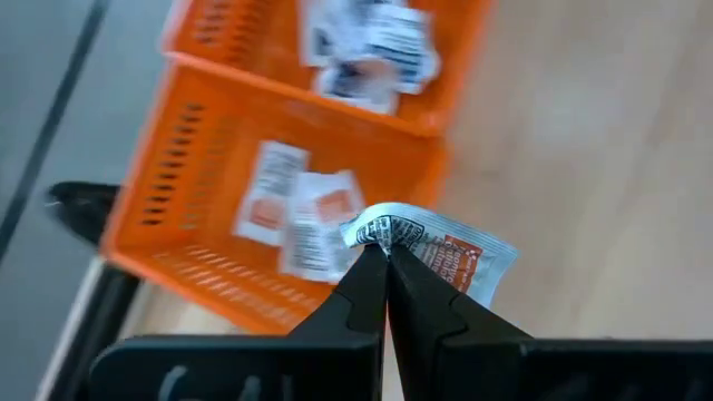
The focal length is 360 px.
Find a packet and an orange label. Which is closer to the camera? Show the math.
Packet: at (259, 226), depth ≈ 22.3 cm
Orange label: at (453, 263), depth ≈ 11.5 cm
Comparison: 11.5 < 22.3
Closer: orange label
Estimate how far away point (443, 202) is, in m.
0.205
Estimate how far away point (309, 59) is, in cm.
22.2
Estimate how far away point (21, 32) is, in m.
1.463
